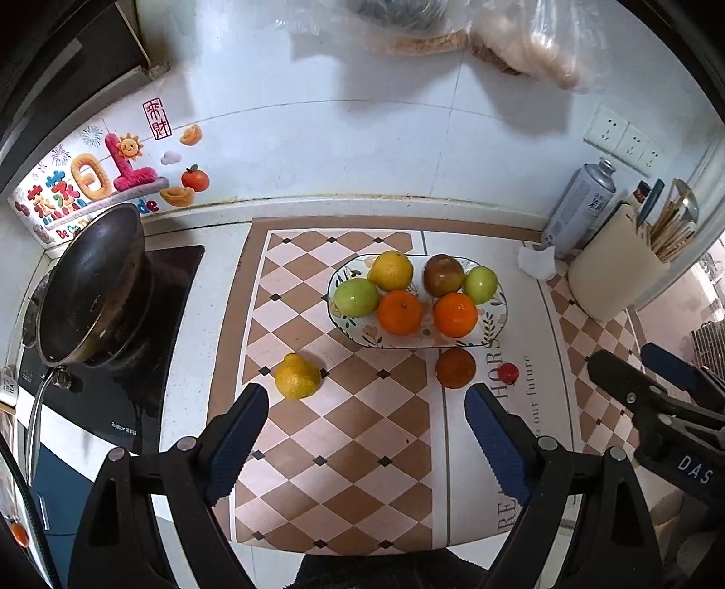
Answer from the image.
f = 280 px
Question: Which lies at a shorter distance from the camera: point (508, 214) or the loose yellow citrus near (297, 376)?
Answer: The loose yellow citrus near (297, 376).

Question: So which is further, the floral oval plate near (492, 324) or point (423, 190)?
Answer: Point (423, 190).

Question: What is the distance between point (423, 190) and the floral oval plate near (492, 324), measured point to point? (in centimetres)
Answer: 27.2 centimeters.

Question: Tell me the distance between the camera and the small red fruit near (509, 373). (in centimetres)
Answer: 35.8 centimeters.

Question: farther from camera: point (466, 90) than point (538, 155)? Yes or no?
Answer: No.

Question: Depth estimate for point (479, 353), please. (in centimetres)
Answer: 39.5 centimeters.

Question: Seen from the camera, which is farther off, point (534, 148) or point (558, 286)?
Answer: Point (558, 286).

